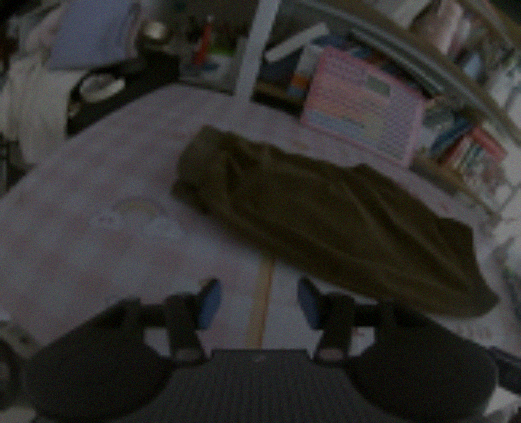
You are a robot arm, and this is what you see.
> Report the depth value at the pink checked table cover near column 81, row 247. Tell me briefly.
Looks like 18.2 centimeters.
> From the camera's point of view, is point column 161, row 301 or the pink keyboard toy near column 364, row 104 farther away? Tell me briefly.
I think the pink keyboard toy near column 364, row 104.
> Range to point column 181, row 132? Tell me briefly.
I'd estimate 35.7 centimeters.
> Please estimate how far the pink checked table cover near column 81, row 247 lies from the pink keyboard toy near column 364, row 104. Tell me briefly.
About 59.7 centimeters.
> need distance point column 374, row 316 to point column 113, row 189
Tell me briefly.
Just about 27.5 centimeters.
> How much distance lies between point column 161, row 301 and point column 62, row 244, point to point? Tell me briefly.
My estimate is 12.0 centimeters.
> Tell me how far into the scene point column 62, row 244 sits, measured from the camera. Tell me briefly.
Estimated at 17.6 centimeters.
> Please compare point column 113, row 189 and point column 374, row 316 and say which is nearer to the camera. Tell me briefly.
Point column 374, row 316 is in front.
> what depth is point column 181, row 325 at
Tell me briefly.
Maybe 7.4 centimeters.
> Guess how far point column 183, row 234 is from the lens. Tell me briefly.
Approximately 22.9 centimeters.
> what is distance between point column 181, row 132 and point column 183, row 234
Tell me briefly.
approx 20.9 centimeters
